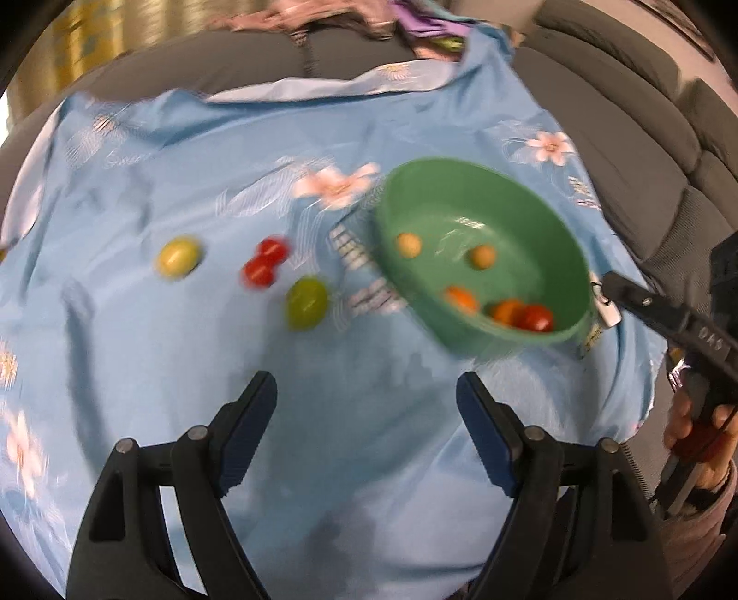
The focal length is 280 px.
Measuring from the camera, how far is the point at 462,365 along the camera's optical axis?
8.62 inches

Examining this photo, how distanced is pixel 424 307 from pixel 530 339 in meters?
0.07

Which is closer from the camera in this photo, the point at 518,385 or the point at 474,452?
the point at 474,452

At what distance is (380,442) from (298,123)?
0.47m

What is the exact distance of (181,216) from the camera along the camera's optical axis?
8.95 inches

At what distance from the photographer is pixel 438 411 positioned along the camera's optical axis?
172 millimetres

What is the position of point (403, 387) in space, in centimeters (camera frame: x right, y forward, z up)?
(2.3, 18.7, -5.9)

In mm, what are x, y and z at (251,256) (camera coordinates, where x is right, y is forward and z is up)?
(-112, 247, 42)

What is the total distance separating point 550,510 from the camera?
0.130 feet

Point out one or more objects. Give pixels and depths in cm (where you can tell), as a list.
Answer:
- blue flowered cloth [323,393]: 19.4 cm
- green bowl [480,217]: 30.6 cm
- grey sofa [623,106]

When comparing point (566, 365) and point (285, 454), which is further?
point (566, 365)

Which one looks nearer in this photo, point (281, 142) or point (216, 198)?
point (216, 198)

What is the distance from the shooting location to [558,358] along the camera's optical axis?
0.23 meters

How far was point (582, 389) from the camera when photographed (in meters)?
0.22

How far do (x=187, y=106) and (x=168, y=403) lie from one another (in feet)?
1.50

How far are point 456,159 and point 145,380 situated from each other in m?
0.36

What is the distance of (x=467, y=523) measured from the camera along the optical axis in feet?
0.50

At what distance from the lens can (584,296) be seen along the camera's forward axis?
7.68 inches
